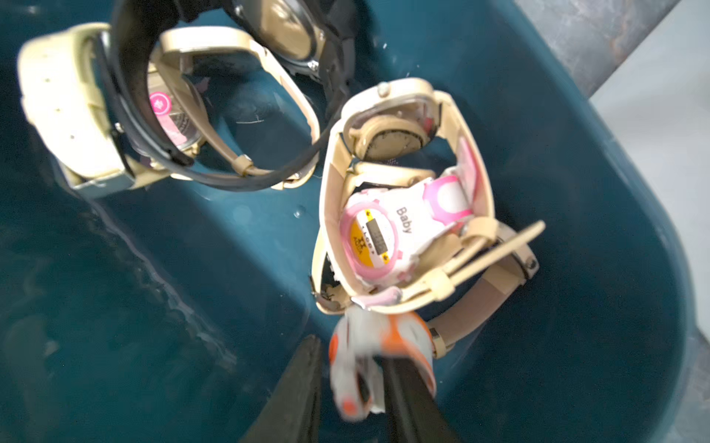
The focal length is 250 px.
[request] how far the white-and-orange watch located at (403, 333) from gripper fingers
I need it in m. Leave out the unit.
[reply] 0.029
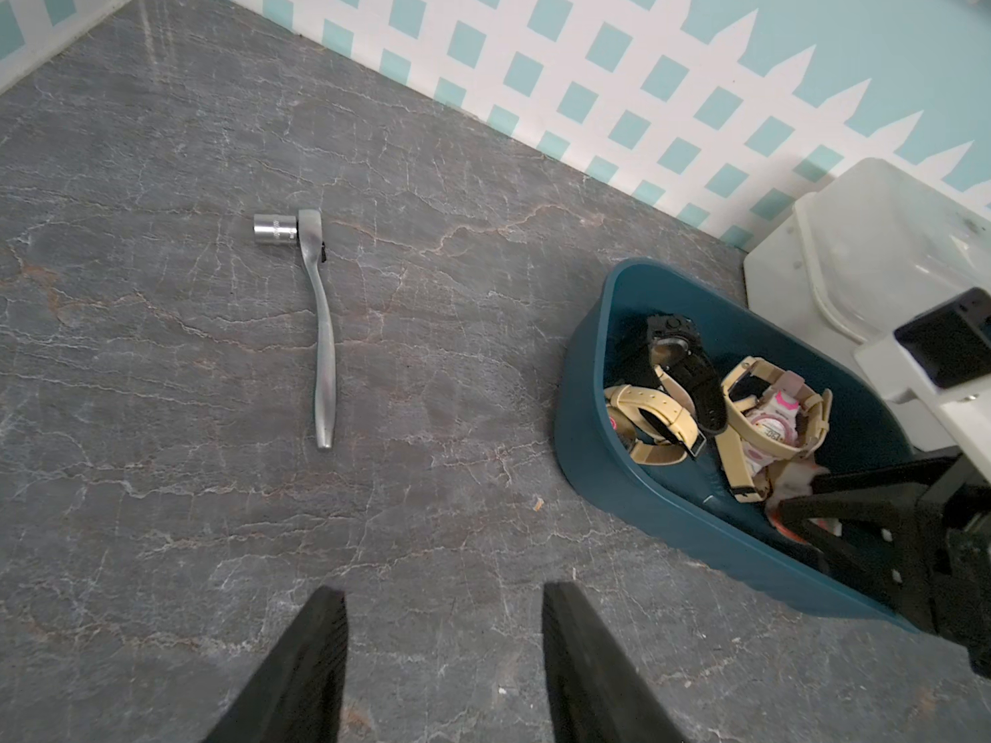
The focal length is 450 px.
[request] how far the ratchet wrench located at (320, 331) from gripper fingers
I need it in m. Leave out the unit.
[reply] 0.186
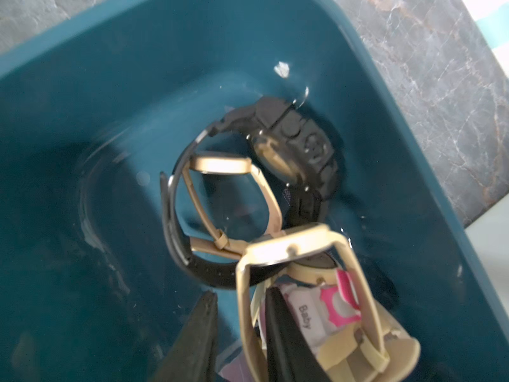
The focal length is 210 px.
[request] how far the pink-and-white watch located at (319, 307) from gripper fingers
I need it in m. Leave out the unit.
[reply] 0.033
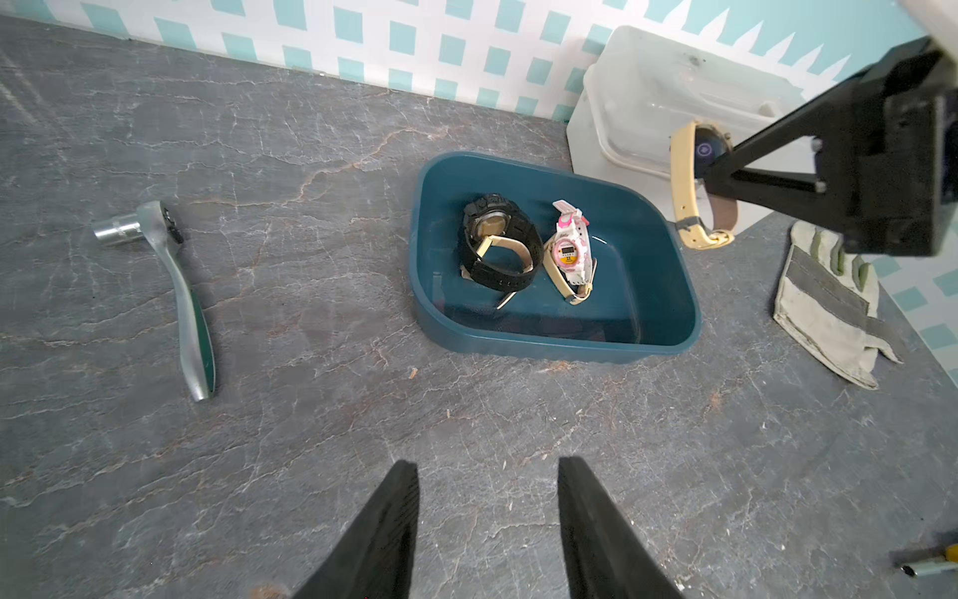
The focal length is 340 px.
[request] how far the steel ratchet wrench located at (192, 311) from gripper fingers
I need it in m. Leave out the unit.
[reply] 0.234
